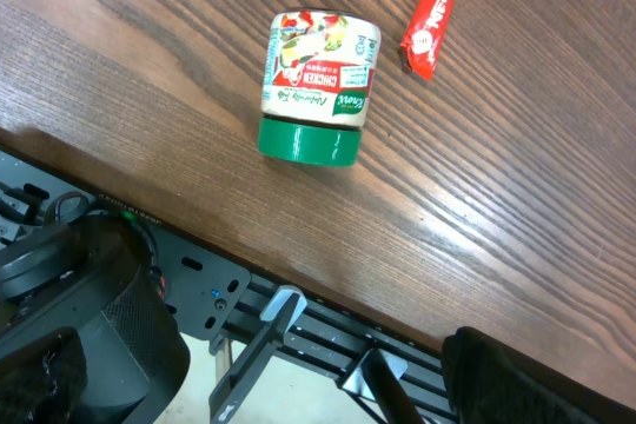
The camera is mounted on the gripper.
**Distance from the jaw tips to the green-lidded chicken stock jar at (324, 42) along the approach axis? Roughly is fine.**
I'd say 16 centimetres.

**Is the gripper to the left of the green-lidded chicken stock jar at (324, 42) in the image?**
yes

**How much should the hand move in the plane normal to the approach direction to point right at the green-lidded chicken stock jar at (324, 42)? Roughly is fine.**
The gripper should go 3 centimetres to the right and 6 centimetres up.

